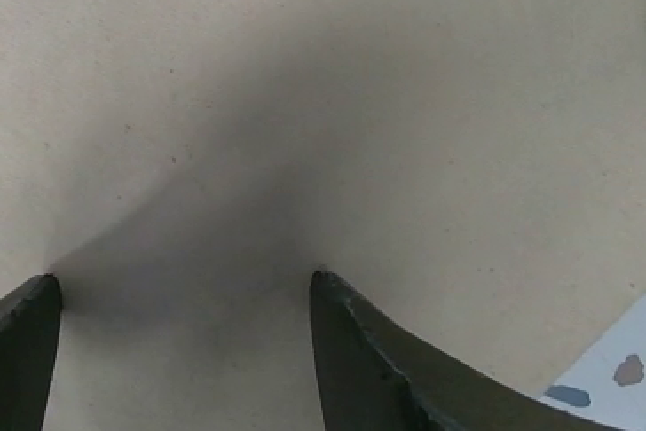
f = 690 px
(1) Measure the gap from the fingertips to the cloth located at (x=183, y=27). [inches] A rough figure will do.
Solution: ~2in
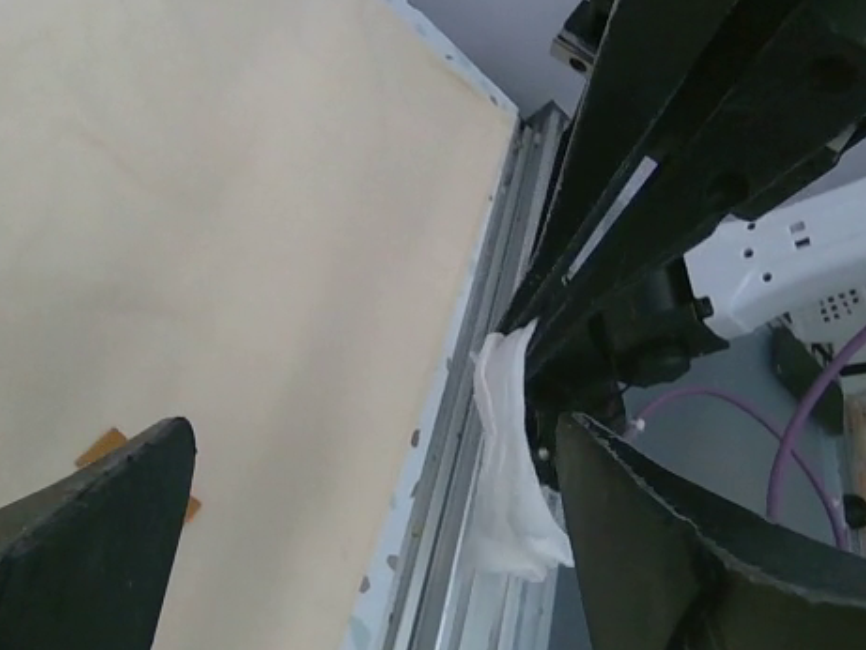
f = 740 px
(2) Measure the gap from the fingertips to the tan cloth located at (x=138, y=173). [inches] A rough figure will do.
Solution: ~12in
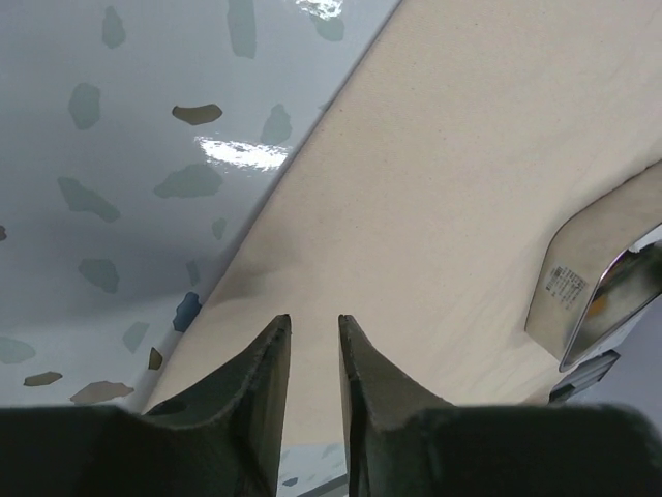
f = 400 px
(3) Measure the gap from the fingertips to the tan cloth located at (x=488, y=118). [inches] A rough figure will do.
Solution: ~5in
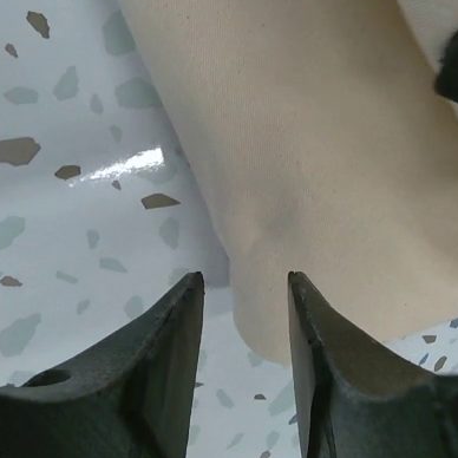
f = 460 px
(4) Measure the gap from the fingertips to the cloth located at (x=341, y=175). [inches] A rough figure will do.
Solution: ~2in
